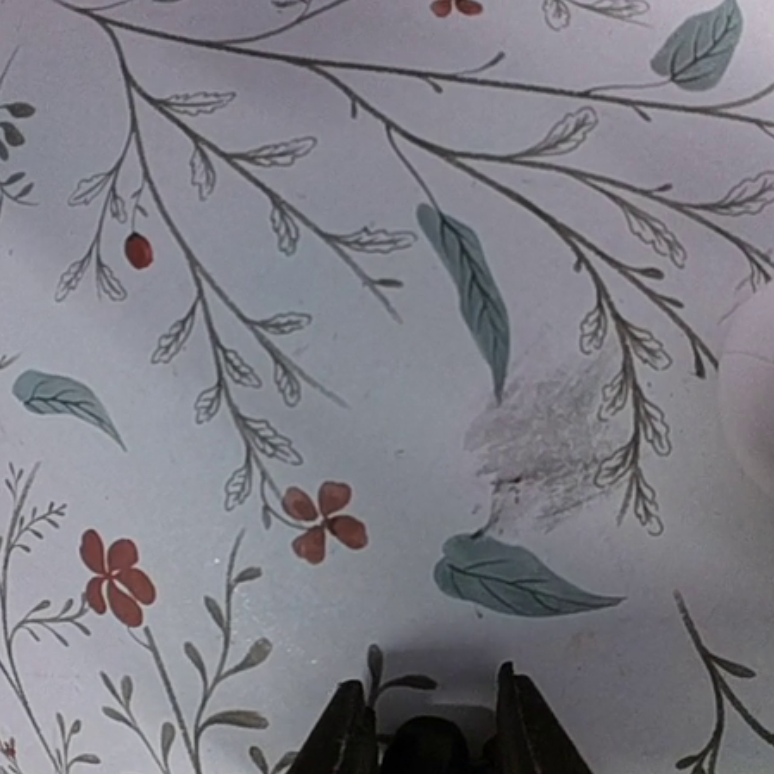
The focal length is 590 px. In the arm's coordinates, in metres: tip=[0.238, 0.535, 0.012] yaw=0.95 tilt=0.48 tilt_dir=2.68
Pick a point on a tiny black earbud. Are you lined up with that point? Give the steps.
Tiny black earbud: pixel (428, 766)
Going straight down, the gripper lands at: (434, 702)
Offset right in the picture ≈ -0.001 m
Offset up in the picture ≈ -0.009 m
Picture right, in the arm's axes = (cos(yaw), sin(yaw)) = (cos(0.95), sin(0.95)) = (0.582, 0.813)
Picture up, in the arm's axes = (-sin(yaw), cos(yaw)) = (-0.813, 0.582)
Move = offset right · picture right + offset up · picture up = -0.001 · (0.582, 0.813) + (-0.009) · (-0.813, 0.582) = (0.007, -0.006) m
Target = tip + move = (0.238, 0.535) + (0.007, -0.006) = (0.245, 0.529) m
Distance to move = √(0.007² + (-0.006)²) = 0.009 m
Lined up (within 0.02 m)? 0.009 < 0.02, so yes
